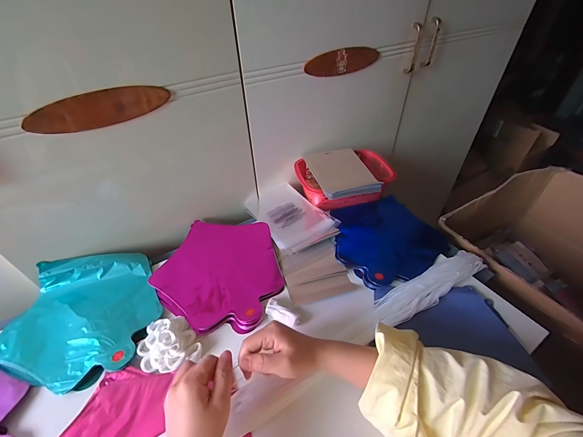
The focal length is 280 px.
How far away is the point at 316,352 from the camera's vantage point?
0.337 metres

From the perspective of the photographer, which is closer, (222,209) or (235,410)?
(235,410)

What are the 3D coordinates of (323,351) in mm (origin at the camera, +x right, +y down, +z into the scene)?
(40, 165, 341)

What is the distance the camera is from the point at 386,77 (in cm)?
72.7

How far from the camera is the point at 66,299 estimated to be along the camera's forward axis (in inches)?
19.15

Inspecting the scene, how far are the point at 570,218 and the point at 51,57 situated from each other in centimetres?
166.9

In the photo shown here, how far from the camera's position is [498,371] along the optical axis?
0.313 metres

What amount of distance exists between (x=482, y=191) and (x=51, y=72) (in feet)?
6.297

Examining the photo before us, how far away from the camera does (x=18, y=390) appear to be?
37.9 centimetres

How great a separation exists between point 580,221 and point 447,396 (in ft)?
3.093

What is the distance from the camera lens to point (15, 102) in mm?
829

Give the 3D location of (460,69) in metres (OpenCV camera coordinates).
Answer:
(0.531, -0.469, 0.865)

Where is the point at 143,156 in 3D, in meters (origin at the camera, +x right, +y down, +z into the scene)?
(-0.376, -0.158, 0.697)

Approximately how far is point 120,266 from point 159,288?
96mm

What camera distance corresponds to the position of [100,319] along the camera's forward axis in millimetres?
447

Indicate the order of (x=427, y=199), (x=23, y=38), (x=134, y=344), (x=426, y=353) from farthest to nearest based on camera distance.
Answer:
(x=427, y=199)
(x=23, y=38)
(x=134, y=344)
(x=426, y=353)

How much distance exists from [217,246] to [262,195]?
21.2cm

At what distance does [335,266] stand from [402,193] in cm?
88.4

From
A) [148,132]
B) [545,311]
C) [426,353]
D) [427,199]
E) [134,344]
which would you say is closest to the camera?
[426,353]

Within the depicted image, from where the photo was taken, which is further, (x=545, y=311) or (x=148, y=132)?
(x=148, y=132)

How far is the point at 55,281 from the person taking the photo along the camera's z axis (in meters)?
0.503

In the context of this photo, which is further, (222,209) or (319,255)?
(222,209)

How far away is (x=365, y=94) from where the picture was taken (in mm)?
768
